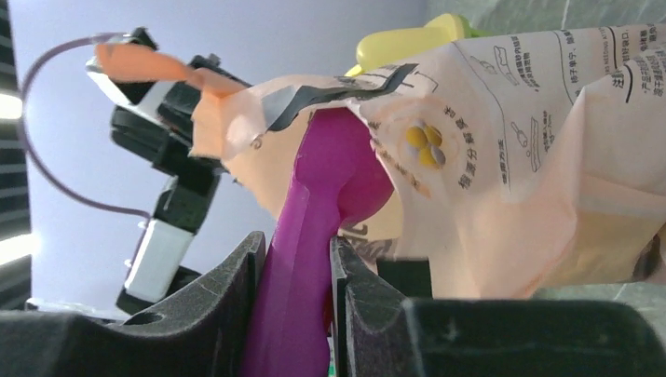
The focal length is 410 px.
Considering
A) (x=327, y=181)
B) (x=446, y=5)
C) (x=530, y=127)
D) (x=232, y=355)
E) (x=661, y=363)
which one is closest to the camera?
(x=661, y=363)

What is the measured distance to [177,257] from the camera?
20.52 inches

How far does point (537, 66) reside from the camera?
0.194 meters

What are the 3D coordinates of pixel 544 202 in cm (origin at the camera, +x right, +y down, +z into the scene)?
(8.8, 0.6, 17.1)

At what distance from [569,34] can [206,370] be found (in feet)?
0.719

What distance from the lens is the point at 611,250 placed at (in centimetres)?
18.8

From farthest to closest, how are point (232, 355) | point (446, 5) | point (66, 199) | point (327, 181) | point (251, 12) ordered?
point (66, 199), point (251, 12), point (446, 5), point (327, 181), point (232, 355)

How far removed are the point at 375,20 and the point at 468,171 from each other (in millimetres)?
737

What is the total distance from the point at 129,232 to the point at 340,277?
3.095ft

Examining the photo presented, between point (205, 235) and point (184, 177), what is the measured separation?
50.2 centimetres

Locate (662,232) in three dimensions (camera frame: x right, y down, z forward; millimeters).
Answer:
(145, 19, 182)

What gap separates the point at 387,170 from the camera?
0.553 feet

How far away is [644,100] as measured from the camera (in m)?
0.164

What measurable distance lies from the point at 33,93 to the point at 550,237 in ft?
3.379

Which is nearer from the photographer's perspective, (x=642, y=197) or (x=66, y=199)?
(x=642, y=197)

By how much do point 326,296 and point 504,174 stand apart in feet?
0.344

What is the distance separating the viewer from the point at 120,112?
384 millimetres

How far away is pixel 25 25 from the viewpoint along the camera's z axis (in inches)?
32.26

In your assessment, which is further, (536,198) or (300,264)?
(536,198)

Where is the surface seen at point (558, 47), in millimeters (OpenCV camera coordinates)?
(108, -68, 197)

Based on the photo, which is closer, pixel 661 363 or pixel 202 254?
pixel 661 363

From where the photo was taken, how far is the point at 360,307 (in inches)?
3.10

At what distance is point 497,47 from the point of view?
19.8 centimetres
